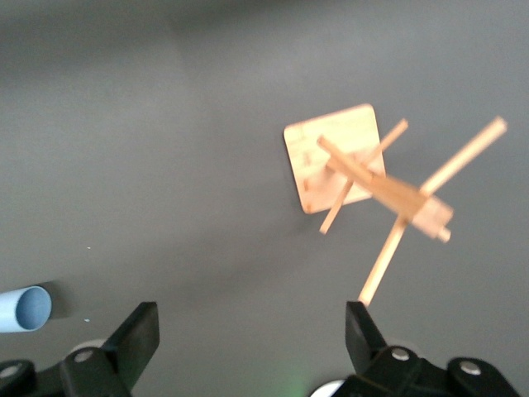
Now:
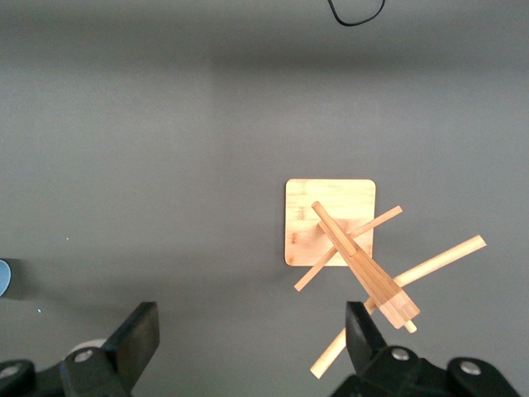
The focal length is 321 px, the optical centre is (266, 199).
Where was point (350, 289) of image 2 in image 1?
[374, 220]
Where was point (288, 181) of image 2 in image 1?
[285, 130]
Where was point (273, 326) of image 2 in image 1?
[308, 274]
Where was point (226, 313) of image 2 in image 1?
[260, 275]
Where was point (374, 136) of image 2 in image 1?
[360, 58]
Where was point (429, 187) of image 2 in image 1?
[428, 95]
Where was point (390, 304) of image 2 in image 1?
[422, 215]
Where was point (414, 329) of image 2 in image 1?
[448, 236]
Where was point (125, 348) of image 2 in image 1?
on the gripper
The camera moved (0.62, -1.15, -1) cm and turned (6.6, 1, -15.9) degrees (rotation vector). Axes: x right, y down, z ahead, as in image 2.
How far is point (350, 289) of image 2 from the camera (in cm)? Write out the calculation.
Match in image 1: (374, 220)
Lens distortion: small
Corrected for the turn = (374, 220) rotated by (-6.6, -1, 15.9) degrees = (355, 286)
Parallax in x = 355 − 350 = 5 px, too small to triangulate
Depth ≈ 61.7 cm
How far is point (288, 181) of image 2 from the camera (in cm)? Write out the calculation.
Match in image 1: (285, 130)
Lens distortion: small
Corrected for the turn = (285, 130) rotated by (-6.6, -1, 15.9) degrees = (292, 174)
Parallax in y = 174 − 181 = -7 px, too small to triangulate
Depth ≈ 58.1 cm
